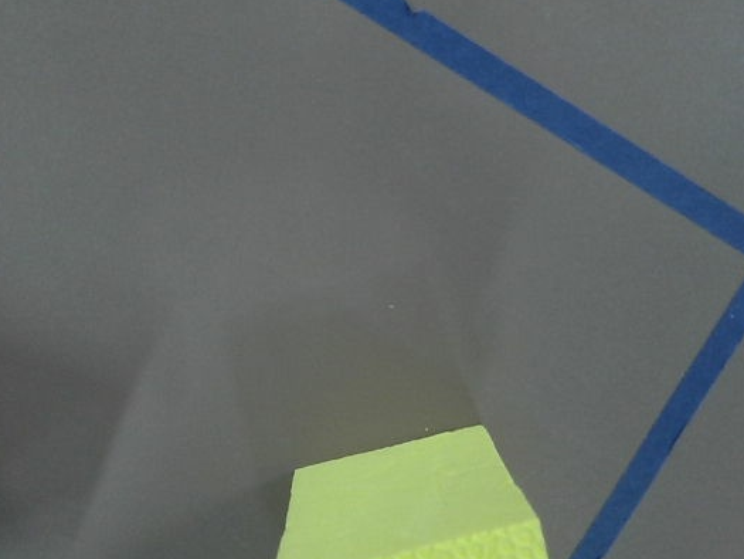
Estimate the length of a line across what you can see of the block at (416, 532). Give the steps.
Actual size ≈ 6.1 cm
Opposite edges: (285, 532), (540, 532)
Apparent size = 540 - 285 = 255 px
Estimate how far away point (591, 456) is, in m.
0.208
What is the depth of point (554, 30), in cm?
18.7
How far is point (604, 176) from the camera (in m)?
0.195
